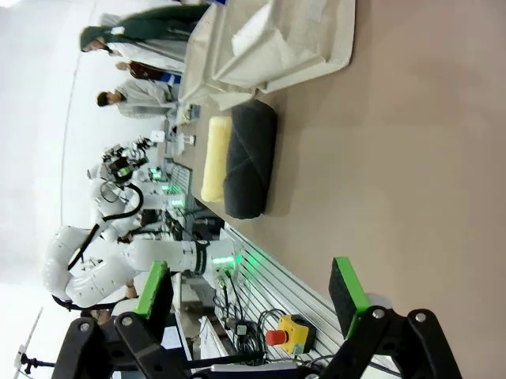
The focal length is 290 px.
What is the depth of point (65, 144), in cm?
422.2
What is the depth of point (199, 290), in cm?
226.2
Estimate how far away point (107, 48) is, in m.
1.71
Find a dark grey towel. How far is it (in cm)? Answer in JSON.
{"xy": [250, 157], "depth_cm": 50.6}
